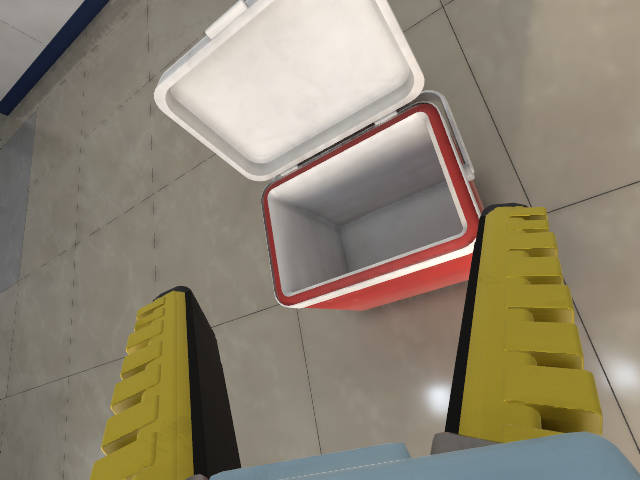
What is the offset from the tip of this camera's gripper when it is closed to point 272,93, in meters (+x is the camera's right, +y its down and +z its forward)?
(-0.086, -0.261, 0.477)

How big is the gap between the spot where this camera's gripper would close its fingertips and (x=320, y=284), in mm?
492

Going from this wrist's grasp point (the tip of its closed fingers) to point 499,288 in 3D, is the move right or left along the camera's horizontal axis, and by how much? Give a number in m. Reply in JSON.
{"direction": "right", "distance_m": 0.036}

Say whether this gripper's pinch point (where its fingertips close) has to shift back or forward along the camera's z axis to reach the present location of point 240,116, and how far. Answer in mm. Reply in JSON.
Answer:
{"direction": "forward", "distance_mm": 512}

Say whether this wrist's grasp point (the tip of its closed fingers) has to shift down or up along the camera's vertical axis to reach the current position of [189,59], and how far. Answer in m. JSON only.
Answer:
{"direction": "up", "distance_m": 0.272}

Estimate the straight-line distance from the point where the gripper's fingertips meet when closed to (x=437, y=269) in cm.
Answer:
49.8

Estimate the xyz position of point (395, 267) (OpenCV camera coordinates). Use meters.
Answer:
(0.115, 0.042, 0.558)

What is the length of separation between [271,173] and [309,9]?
0.294 m

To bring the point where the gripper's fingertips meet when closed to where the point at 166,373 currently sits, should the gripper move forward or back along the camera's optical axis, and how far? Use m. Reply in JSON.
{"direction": "back", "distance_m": 0.046}

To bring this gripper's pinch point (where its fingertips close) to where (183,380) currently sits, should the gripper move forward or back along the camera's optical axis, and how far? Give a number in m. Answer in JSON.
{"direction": "back", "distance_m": 0.048}

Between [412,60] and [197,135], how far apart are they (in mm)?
370

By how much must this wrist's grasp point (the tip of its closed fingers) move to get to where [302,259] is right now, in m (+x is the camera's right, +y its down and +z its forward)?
(-0.041, 0.024, 0.605)

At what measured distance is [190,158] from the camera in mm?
1394

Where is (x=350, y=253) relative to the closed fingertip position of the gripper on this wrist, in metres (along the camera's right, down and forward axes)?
(0.069, 0.018, 0.765)

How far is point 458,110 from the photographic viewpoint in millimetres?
858

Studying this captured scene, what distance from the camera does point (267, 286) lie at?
106.0cm

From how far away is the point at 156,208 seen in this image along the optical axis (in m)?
1.448

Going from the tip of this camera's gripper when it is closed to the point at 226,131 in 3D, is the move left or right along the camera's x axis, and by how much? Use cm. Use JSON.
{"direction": "left", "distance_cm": 17.8}

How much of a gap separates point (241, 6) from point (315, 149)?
26.0 centimetres

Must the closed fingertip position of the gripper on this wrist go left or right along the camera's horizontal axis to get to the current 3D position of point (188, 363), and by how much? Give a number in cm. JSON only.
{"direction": "left", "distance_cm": 4.1}
